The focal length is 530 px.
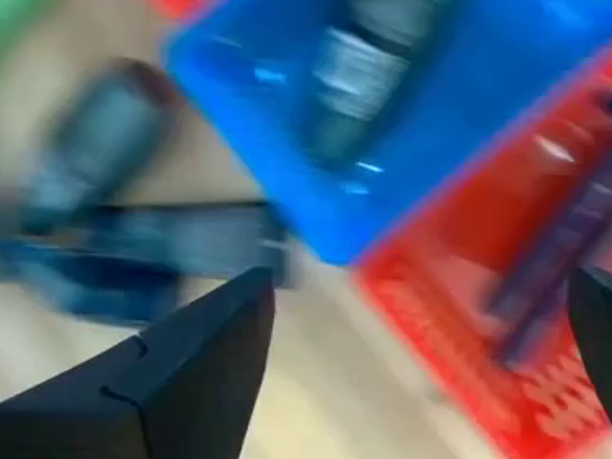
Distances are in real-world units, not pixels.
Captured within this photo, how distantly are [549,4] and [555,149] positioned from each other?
65 millimetres

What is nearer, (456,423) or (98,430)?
(98,430)

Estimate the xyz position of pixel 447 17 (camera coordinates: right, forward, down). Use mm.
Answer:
(61, 217, -91)

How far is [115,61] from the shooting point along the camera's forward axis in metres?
0.290

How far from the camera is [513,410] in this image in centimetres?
22.7

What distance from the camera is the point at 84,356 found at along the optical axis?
0.315m

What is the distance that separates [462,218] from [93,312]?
185 mm

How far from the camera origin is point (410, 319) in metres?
0.209

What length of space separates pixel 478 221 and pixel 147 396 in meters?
0.208

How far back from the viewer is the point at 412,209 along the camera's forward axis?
0.669ft

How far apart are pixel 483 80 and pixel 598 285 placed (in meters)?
0.171

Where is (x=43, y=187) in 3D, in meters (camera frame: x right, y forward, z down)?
(-0.125, 0.273, -0.021)

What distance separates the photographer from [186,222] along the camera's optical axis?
10.61 inches

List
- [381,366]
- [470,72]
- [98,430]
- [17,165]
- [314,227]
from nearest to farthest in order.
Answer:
[98,430] < [314,227] < [470,72] < [381,366] < [17,165]

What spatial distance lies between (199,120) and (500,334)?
185 millimetres

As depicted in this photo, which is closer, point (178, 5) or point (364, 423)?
point (178, 5)

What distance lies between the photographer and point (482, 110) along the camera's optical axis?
0.238 m

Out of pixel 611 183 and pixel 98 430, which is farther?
pixel 611 183

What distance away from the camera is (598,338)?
0.290ft

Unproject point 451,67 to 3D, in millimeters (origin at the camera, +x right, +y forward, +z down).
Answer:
(69, 240, -76)

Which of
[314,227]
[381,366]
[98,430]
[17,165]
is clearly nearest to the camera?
[98,430]

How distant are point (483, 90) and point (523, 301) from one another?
10.2 centimetres

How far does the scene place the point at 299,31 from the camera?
25.2cm
